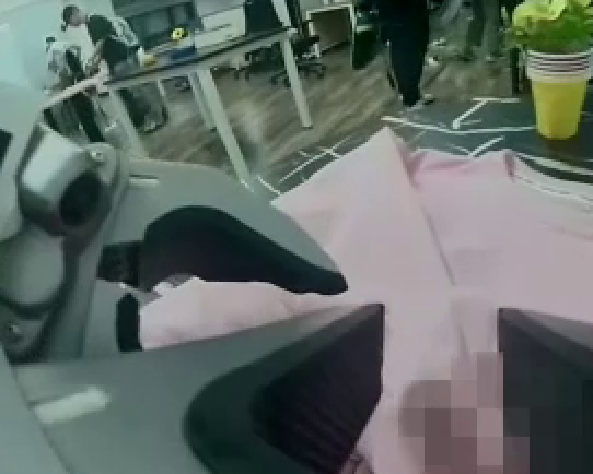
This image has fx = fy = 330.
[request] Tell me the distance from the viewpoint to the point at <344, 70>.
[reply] Roughly 347.7cm.
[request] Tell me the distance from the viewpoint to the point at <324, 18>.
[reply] Roughly 407.1cm.
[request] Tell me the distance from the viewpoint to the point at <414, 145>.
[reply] Roughly 37.2cm.
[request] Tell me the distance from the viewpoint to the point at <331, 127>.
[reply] Roughly 232.6cm.
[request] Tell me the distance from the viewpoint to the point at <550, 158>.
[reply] Roughly 25.7cm.
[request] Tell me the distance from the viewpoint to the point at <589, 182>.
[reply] Roughly 21.2cm.
